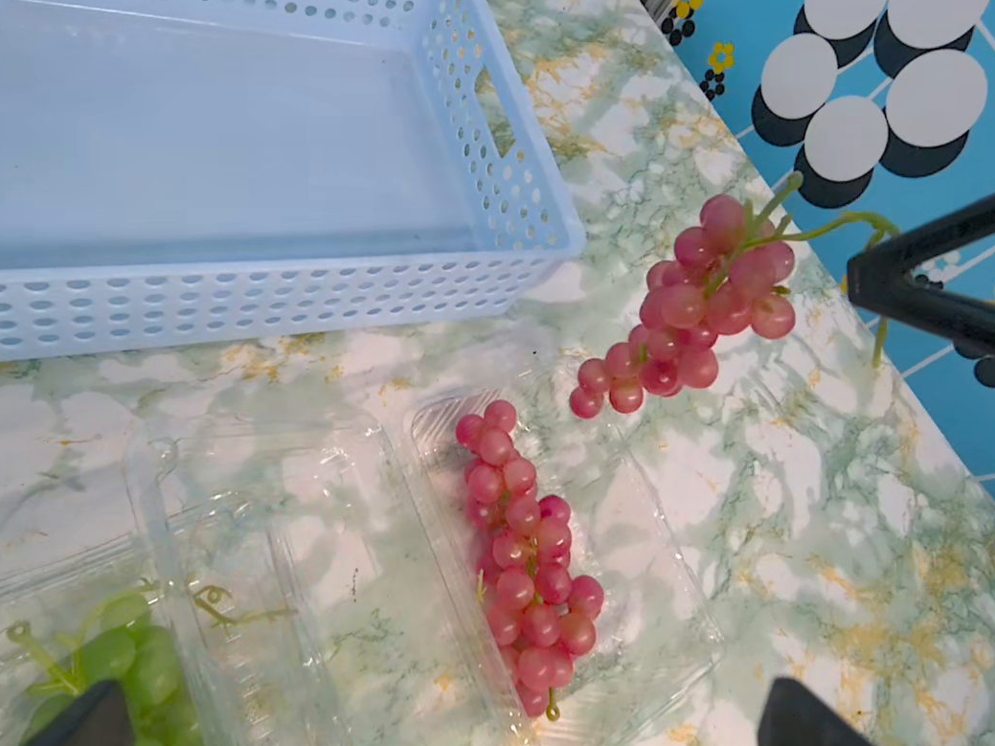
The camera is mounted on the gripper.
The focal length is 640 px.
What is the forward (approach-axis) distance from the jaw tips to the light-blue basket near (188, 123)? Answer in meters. 0.365 m
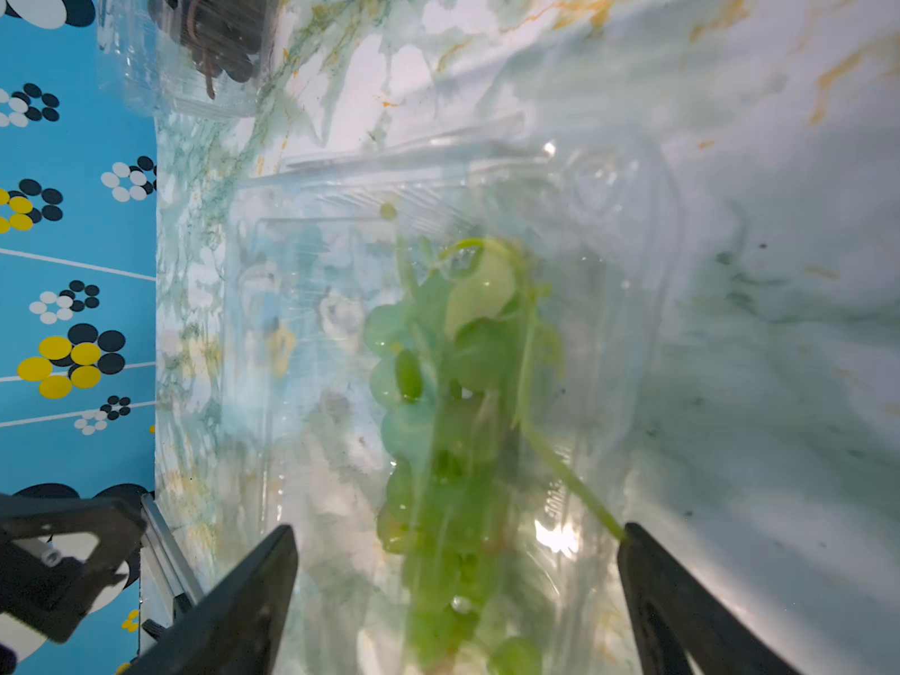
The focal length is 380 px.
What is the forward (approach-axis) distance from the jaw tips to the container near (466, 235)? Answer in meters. 0.088 m
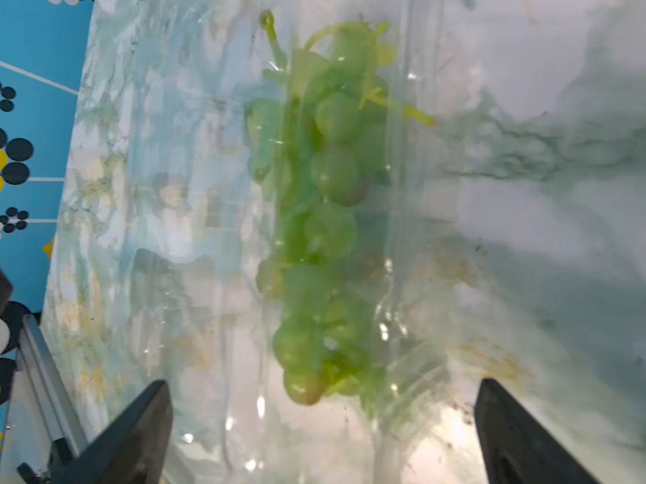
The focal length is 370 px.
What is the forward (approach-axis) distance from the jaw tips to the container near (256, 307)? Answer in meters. 0.092 m
